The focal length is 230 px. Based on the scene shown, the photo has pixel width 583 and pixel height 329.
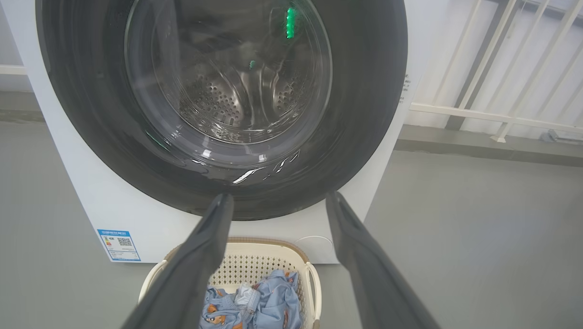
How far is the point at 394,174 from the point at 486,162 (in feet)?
1.989

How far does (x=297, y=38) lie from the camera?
0.324 meters

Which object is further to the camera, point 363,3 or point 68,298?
point 68,298

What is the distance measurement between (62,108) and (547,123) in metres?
1.876

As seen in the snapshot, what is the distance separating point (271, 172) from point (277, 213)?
0.080 meters

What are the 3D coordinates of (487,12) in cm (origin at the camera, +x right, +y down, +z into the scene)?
(91.0, -70.1, 105.0)

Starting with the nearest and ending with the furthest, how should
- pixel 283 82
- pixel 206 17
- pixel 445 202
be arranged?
1. pixel 206 17
2. pixel 283 82
3. pixel 445 202

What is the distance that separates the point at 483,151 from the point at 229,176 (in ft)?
4.613

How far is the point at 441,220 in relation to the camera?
2.719 feet

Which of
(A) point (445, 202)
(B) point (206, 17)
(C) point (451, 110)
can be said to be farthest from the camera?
(C) point (451, 110)

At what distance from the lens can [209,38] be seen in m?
0.333

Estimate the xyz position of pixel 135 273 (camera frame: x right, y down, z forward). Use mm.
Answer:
(-356, 249, 537)

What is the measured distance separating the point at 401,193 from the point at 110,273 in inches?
37.04

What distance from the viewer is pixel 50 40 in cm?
26.6

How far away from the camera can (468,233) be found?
2.584 feet

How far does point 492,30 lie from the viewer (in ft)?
3.525

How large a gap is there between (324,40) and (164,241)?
491 mm

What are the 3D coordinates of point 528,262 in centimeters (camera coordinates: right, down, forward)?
(71.4, 29.6, 70.7)

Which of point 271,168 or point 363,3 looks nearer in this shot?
point 363,3

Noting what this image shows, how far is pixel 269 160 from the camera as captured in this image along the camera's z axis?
0.423m

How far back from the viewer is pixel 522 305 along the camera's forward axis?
589mm

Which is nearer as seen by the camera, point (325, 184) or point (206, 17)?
point (206, 17)

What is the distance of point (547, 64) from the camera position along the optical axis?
1042 millimetres
